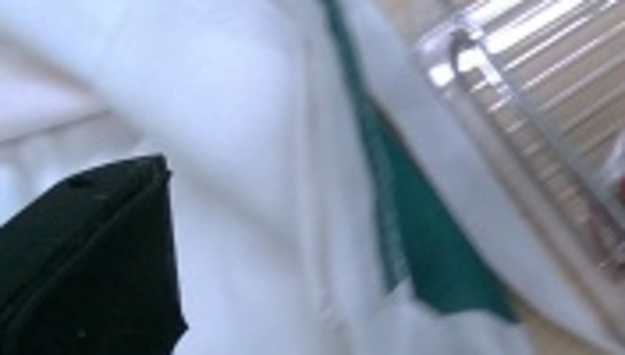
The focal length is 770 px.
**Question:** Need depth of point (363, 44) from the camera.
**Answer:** 28.9 cm

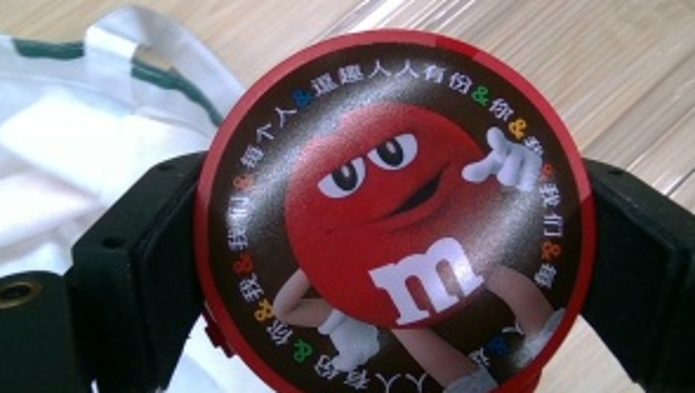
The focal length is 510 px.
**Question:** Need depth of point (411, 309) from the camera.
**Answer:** 7.4 cm

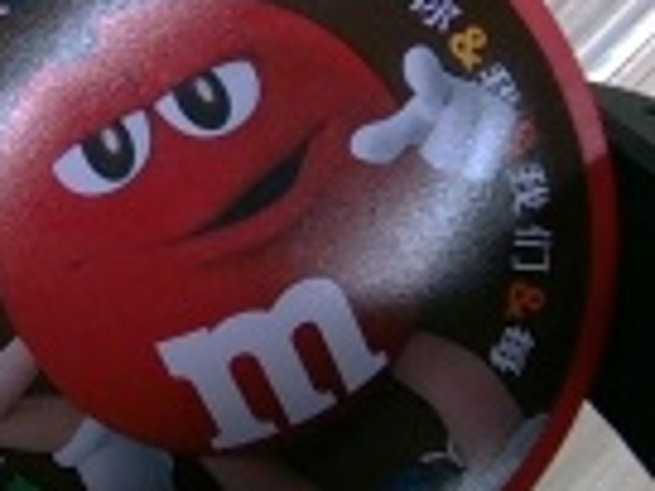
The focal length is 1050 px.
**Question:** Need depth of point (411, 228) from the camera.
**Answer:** 7.6 cm

